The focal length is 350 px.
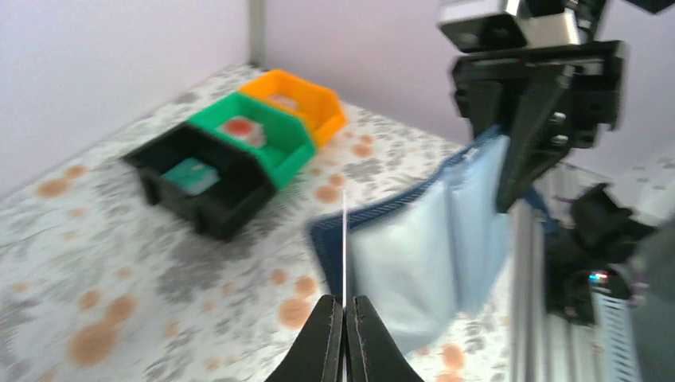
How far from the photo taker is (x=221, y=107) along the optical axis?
1.948ft

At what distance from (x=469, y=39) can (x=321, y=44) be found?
0.67 meters

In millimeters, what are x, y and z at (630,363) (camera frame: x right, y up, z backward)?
(381, -226, -446)

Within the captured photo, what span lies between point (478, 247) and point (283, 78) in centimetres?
60.0

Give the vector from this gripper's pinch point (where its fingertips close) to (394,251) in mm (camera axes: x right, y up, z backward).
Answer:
(22, 9, -51)

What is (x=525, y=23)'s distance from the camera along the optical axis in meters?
0.20

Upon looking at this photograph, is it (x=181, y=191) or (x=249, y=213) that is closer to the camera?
(x=181, y=191)

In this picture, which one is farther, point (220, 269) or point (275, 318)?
point (220, 269)

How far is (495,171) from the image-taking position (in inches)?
7.64

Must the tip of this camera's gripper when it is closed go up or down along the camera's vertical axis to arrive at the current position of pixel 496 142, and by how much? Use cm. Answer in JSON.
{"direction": "up", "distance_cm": 6.2}

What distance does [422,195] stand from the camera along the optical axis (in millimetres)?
157

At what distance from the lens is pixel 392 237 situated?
14.4cm

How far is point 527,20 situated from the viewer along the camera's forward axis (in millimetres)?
192

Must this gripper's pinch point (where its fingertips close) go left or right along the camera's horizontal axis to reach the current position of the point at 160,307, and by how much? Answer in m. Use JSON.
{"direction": "left", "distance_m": 0.215}

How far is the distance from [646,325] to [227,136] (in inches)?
26.55

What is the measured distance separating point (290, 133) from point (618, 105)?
18.80 inches

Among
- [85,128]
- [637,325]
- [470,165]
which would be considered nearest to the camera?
[470,165]

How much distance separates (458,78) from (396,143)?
1.592ft

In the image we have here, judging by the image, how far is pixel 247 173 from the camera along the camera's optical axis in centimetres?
53.0

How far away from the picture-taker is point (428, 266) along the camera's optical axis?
0.16 metres

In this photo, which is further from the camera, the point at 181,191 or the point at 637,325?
the point at 637,325

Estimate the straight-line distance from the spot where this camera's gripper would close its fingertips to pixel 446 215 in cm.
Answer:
9.5

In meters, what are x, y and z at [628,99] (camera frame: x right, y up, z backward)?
(0.545, 0.171, -0.641)

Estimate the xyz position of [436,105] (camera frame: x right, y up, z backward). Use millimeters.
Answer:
(225, 195, -793)

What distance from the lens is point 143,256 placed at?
451 mm

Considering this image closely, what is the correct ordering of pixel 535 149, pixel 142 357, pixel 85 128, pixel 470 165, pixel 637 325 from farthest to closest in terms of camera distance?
pixel 85 128
pixel 637 325
pixel 142 357
pixel 535 149
pixel 470 165

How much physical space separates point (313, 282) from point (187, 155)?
0.30m
